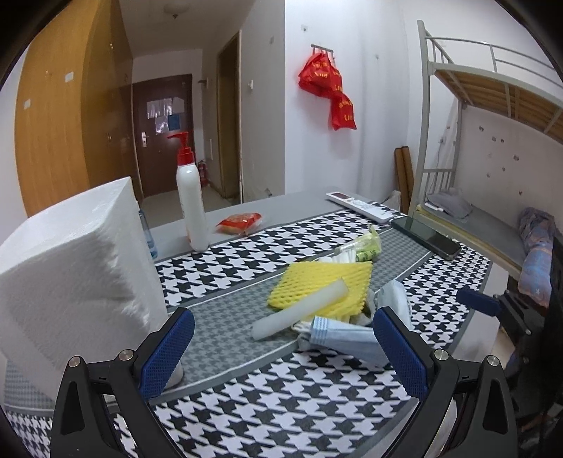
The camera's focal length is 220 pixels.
If I'm looking through this camera, how far away is point (338, 98)? Report lengths in inches.
Answer:
49.1 inches
distance from point (338, 98) to point (179, 300)? Report lengths in inches.
Answer:
62.1 inches
Report the depth value at point (213, 382). Report lengths in inches.
Answer:
6.5 inches
How far does the camera sit from point (146, 181)? Report lengths in inches.
Answer:
119.3 inches
Now determine: point (181, 295) or point (404, 322), which is farther from the camera?
Answer:
point (181, 295)
